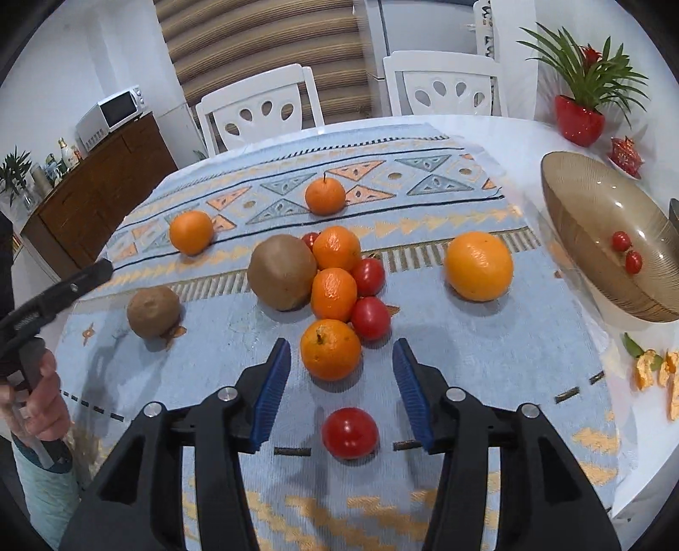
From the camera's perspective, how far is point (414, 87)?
21.56 inches

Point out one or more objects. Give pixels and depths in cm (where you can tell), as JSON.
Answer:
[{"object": "tan bowl", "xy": [603, 271]}, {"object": "mandarin", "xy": [331, 355], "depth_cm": 15.6}, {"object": "single tomato", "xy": [349, 432], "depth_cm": 12.6}]

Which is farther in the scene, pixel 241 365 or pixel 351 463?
pixel 241 365

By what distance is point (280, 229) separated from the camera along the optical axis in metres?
0.295

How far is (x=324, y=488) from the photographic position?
127 mm

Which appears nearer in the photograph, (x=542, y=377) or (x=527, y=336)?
(x=542, y=377)

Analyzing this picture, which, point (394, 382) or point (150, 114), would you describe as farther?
point (150, 114)

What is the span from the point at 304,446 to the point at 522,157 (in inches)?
20.86

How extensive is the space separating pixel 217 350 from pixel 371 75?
1.387 meters

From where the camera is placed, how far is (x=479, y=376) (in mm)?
156

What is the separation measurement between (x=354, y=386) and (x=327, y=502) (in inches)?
3.36

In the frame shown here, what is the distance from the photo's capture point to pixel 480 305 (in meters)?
0.190

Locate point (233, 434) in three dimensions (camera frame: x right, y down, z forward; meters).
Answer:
(-0.031, 0.045, 0.062)

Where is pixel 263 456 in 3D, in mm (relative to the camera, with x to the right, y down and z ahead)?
(-53, 122, 146)

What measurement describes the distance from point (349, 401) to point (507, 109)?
94.0 centimetres

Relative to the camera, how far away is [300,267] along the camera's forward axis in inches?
7.71

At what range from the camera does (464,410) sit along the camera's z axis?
0.218 feet

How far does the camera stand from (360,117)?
1582mm
